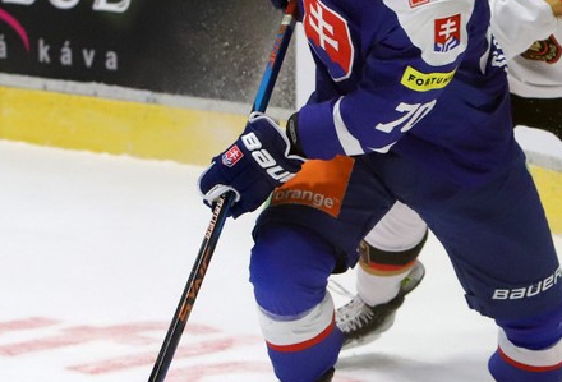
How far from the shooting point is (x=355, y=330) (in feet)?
25.2

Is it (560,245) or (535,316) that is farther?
(560,245)

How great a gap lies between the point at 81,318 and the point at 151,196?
2858mm

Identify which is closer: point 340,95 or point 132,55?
point 340,95

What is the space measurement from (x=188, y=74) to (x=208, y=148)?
278 millimetres

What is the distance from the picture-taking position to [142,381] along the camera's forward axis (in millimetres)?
7187

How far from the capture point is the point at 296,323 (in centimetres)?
594

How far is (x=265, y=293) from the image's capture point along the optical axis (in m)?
5.88

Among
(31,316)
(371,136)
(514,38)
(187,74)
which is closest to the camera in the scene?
(371,136)

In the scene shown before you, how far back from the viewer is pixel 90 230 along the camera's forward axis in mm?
10046

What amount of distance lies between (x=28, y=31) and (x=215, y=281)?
3.96m

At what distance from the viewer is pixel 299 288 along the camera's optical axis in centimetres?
585

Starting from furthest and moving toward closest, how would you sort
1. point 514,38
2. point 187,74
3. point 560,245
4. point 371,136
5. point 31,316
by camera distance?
1. point 187,74
2. point 560,245
3. point 31,316
4. point 514,38
5. point 371,136

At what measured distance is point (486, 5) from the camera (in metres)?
5.88

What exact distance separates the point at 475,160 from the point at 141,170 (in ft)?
19.3

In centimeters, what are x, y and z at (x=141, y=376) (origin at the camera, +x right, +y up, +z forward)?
(-28, -37, 725)

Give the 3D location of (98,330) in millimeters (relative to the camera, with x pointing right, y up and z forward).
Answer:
(-398, -305, 7979)

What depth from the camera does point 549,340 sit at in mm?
6353

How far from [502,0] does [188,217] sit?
3675mm

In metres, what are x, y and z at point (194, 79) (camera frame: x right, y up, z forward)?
(-0.28, 0.37, 11.97)

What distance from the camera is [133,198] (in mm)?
10943

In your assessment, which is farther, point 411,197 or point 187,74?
point 187,74

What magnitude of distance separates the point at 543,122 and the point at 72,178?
405cm
